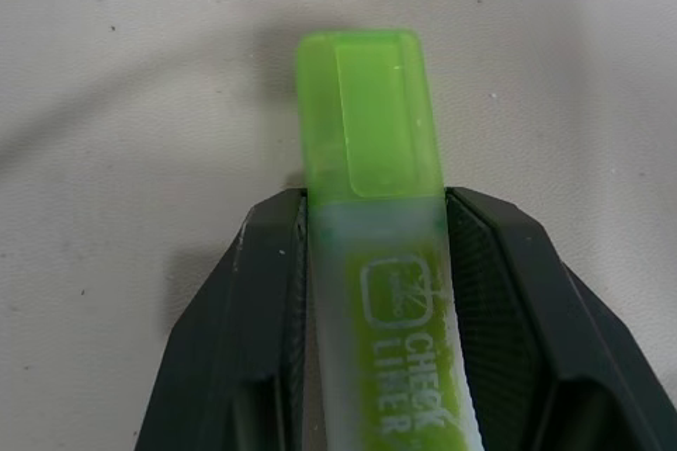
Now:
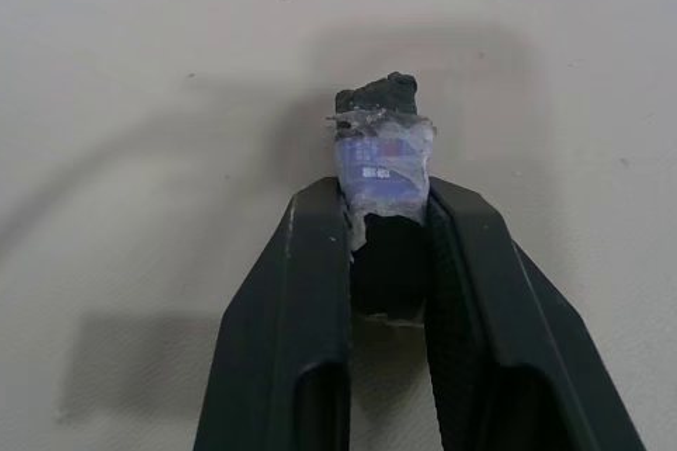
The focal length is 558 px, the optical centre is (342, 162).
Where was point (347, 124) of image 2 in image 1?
moved
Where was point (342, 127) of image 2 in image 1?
moved
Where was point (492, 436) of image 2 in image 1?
on the gripper
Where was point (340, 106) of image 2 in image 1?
moved
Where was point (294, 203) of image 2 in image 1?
on the gripper
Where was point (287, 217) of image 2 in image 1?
on the gripper
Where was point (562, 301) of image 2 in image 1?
on the gripper
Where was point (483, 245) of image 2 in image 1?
on the gripper
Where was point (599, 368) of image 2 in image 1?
on the gripper
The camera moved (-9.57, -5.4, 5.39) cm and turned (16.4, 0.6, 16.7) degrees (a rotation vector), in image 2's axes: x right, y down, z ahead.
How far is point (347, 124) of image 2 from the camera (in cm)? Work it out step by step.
In image 1: it moved, so can't triangulate
Estimated depth ~ 9.3 cm
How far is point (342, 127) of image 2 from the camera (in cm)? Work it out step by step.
In image 1: it moved, so can't triangulate
Estimated depth ~ 9.4 cm
